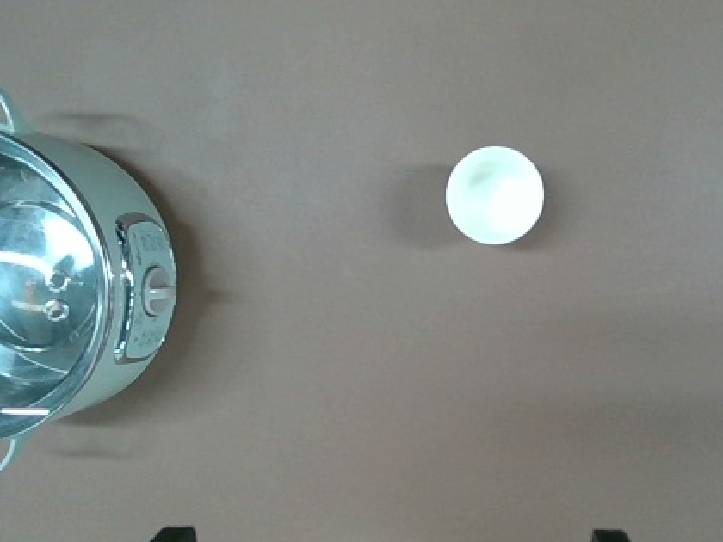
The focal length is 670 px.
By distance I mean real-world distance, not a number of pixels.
point-to-point distance the spot at pixel (26,491)–the spot at pixel (489,412) - 46 cm
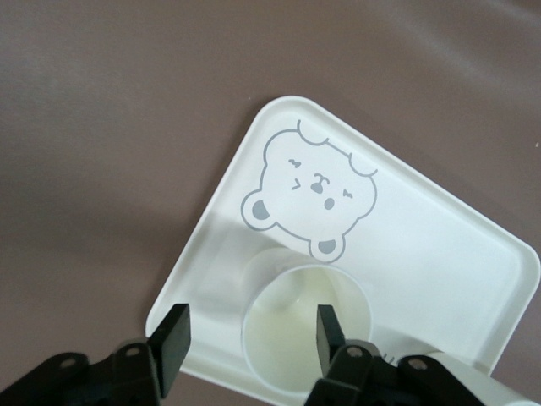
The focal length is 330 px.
point-to-point distance the spot at pixel (199,335)–the spot at pixel (442,227) - 22 cm
